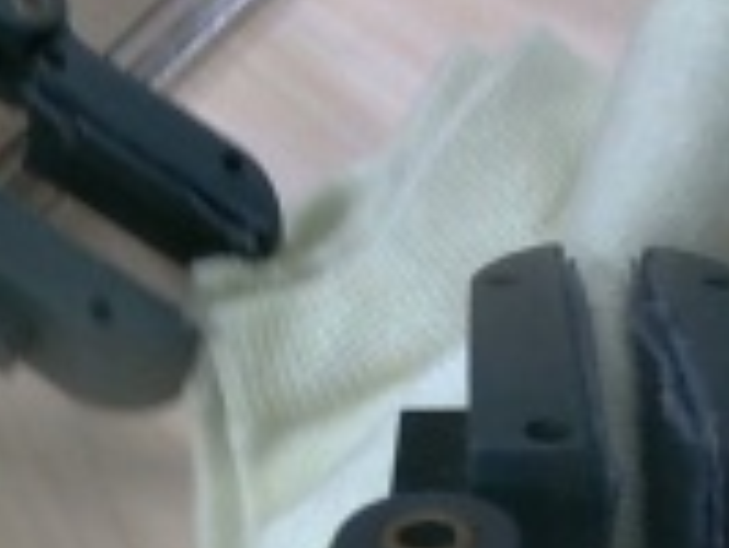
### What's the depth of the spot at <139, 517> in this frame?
Its depth is about 7.1in.

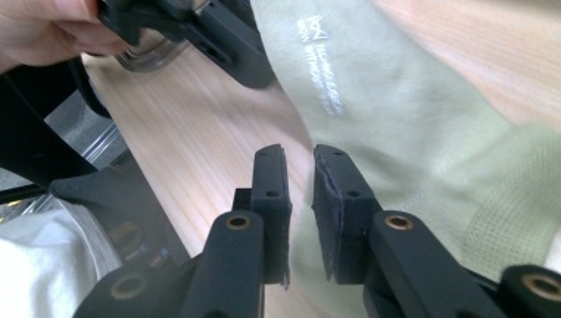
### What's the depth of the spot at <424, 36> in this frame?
Its depth is about 5.8in.

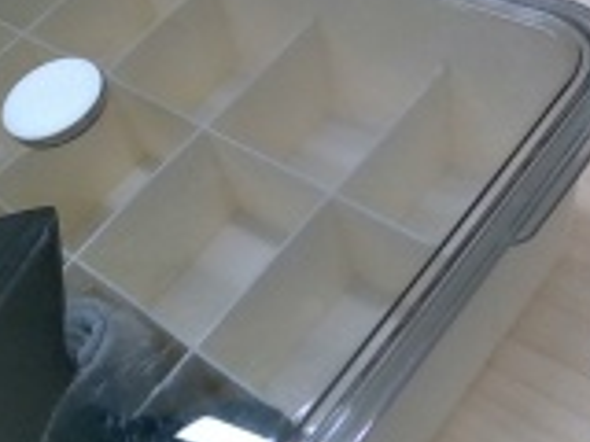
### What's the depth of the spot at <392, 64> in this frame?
Its depth is about 11.2in.

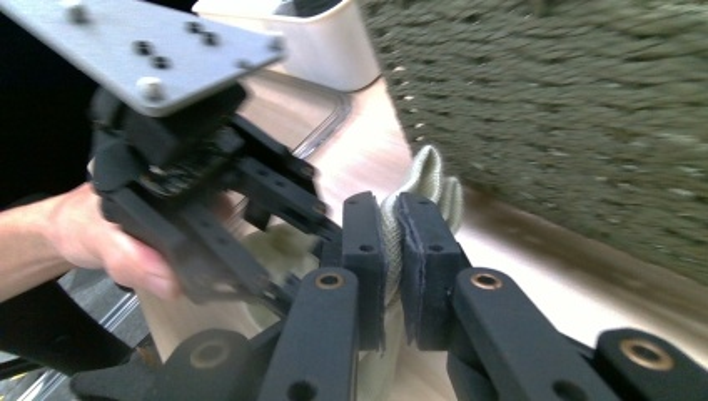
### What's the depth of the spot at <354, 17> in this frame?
Its depth is about 10.9in.

